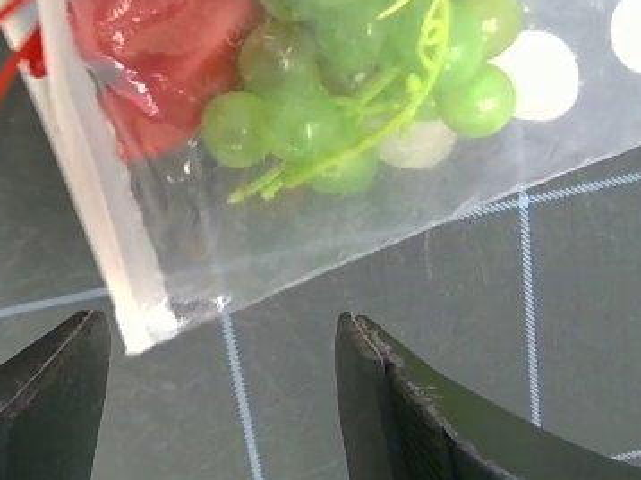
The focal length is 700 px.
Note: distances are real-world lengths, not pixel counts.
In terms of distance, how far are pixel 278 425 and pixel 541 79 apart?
0.142 meters

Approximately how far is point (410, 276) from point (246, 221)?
0.060 meters

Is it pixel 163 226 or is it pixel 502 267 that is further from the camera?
pixel 502 267

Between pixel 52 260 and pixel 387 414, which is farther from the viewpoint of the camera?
pixel 52 260

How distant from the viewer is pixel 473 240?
242 mm

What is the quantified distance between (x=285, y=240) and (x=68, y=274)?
70 mm

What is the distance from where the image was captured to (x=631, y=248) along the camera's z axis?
25.6 cm

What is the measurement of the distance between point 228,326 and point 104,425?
2.14 inches

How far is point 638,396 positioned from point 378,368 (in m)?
0.194

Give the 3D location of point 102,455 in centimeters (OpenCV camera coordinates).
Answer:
(-7.5, 7.4, 23.3)

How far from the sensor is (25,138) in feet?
0.658

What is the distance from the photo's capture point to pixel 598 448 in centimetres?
27.6

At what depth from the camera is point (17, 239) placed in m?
0.207

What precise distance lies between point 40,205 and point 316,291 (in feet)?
0.303

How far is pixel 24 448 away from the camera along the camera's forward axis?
85 mm

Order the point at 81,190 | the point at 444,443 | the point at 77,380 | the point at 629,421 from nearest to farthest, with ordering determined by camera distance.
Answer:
the point at 444,443
the point at 77,380
the point at 81,190
the point at 629,421

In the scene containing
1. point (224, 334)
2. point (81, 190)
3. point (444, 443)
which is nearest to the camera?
point (444, 443)

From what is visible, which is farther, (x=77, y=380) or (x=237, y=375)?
(x=237, y=375)

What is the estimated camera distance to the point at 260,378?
238mm

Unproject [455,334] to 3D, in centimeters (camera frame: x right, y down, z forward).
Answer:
(4.6, 3.3, 25.0)

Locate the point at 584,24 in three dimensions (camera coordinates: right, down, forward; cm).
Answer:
(8.0, -6.6, 22.7)

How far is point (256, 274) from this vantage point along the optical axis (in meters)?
0.226

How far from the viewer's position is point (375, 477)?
4.32 inches
